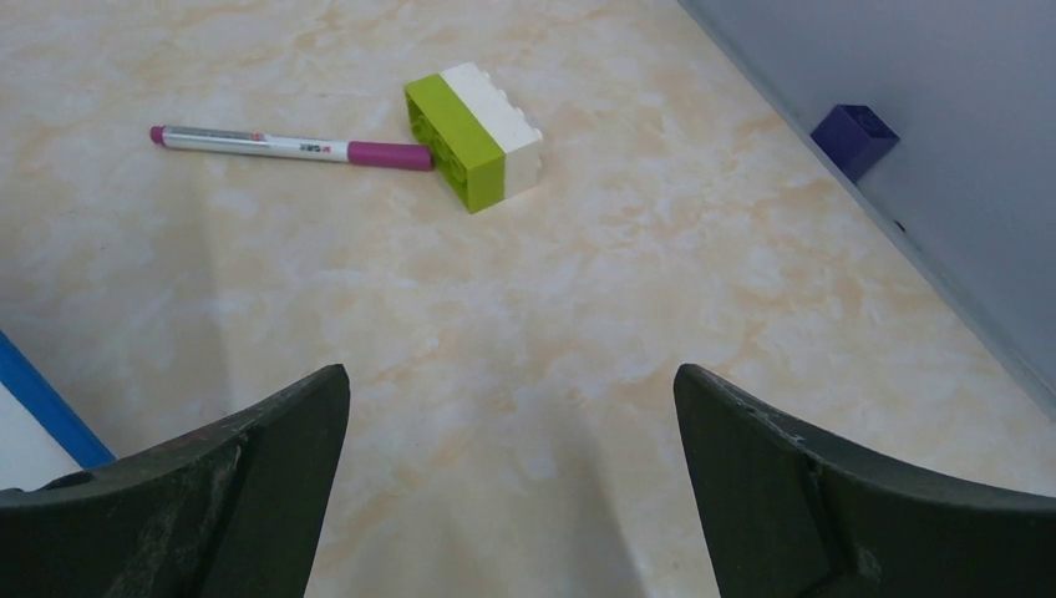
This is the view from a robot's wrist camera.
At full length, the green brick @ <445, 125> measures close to 7.1 cm.
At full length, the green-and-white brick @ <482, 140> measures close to 7.1 cm.
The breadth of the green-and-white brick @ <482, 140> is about 4.6 cm.
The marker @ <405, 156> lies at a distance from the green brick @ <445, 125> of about 3.1 cm.
